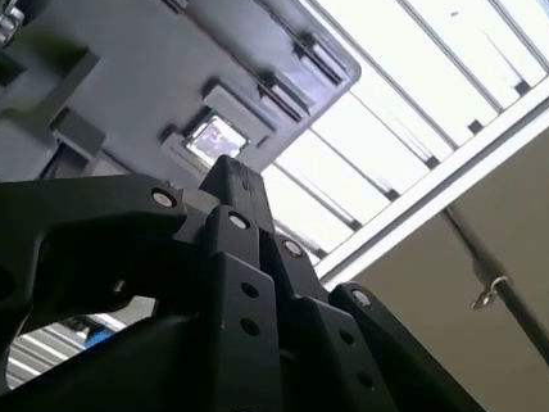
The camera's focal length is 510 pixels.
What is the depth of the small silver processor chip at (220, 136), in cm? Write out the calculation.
Real size ≈ 3.3 cm
Opposite edges: (202, 159), (230, 124)
Size in the image = √((230 − 202)² + (159 − 124)²) = 45 px
Distance from the camera = focal length × real size ÷ size in the image = 510 × 3.3 ÷ 45 = 37.4 cm
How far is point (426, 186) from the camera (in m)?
0.40
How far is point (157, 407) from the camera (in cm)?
6.9
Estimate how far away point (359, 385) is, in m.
0.08
